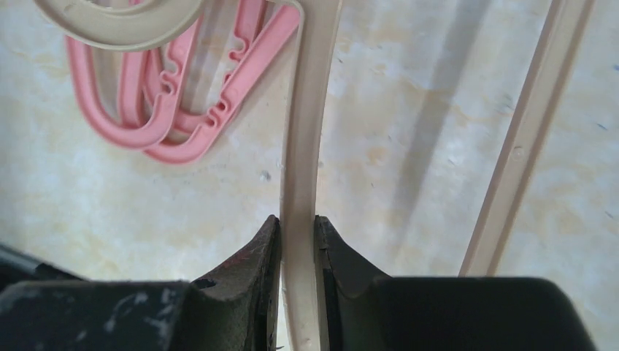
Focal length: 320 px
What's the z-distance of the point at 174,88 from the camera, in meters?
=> 0.223 m.
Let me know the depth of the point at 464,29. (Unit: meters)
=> 0.194 m.
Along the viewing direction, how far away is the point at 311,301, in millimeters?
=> 133 mm.
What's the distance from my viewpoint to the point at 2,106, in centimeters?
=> 27.0 cm.
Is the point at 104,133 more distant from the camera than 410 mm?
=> No.
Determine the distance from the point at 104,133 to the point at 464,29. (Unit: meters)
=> 0.262 m.
